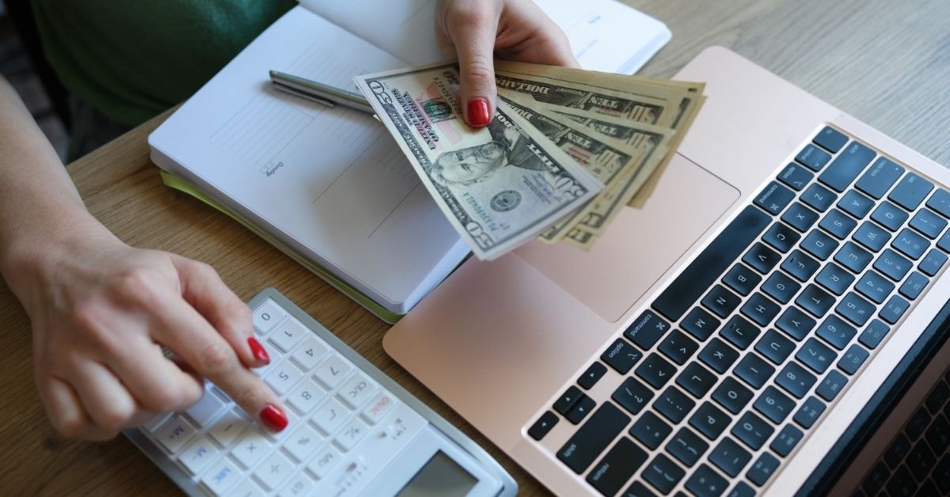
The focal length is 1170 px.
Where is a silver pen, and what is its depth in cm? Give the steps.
Position in the image: (319, 92)
Opposite edges: (271, 77), (375, 111)
Size in the image = sqrt((375 - 271)^2 + (111 - 77)^2) = 109 px
Real size: about 7.3 cm
Depth = focal length * real size / size in the image = 1170 * 7.3 / 109 = 78.4 cm
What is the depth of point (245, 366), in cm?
64.5
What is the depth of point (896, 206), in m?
0.738
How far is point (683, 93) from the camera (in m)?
0.692
